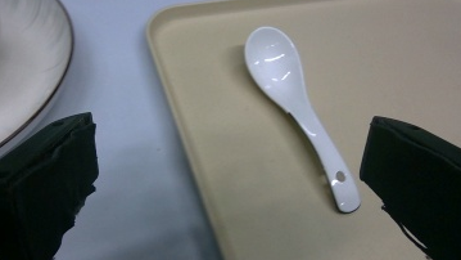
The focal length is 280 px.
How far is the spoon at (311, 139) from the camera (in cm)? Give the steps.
True span ≈ 13.7 cm
Edge pixels: (256, 29), (348, 213)
Apparent span = √((348 - 256)² + (213 - 29)²) = 206 px
Depth = focal length × true span / apparent span = 280 × 13.7 / 206 = 18.6 cm
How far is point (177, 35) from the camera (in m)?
0.228
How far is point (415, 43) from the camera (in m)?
0.264
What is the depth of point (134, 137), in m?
0.176
